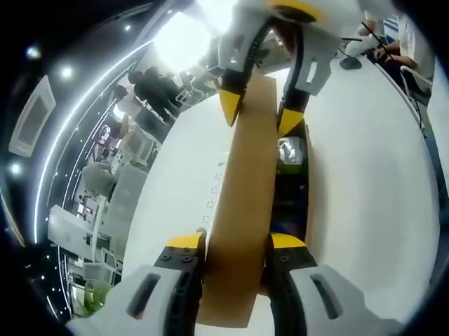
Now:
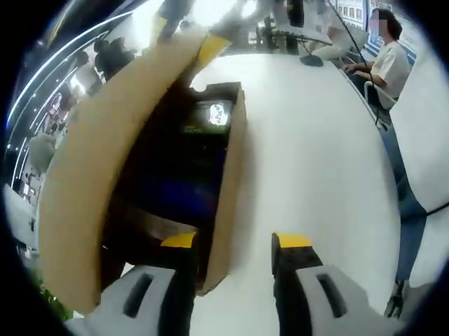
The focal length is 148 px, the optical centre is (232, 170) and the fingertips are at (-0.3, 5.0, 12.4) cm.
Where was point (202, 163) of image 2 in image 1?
[286, 202]
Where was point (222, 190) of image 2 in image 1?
[307, 223]
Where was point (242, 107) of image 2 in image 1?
[308, 141]
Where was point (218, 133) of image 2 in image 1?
[296, 173]
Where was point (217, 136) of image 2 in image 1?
[295, 175]
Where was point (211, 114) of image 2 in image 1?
[285, 154]
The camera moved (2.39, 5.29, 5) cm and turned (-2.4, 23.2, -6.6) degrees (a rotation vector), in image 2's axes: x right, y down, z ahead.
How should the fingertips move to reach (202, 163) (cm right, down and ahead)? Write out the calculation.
Same point in image 1: (286, 202)
Lens distortion: too large to triangulate
Depth by eye ~ 18.1 cm
Right of the camera = (x - centre x) * depth / focal length = (202 - 232) * 18.1 / 148 = -3.7 cm
Down from the camera = (y - centre y) * depth / focal length = (163 - 170) * 18.1 / 148 = -0.9 cm
Offset = (right, down, depth) - fingertips = (-3.7, -0.9, 18.1) - (-0.3, 5.0, 12.4) = (-3.4, -5.9, 5.7) cm
Between the fingers? no
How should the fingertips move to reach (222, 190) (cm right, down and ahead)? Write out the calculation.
Same point in image 1: (307, 223)
Lens distortion: too large to triangulate
Depth by eye ~ 13.8 cm
Right of the camera = (x - centre x) * depth / focal length = (222 - 232) * 13.8 / 148 = -0.9 cm
Down from the camera = (y - centre y) * depth / focal length = (190 - 170) * 13.8 / 148 = 1.9 cm
Offset = (right, down, depth) - fingertips = (-0.9, 1.9, 13.8) - (-0.3, 5.0, 12.4) = (-0.6, -3.1, 1.4) cm
Between the fingers? no
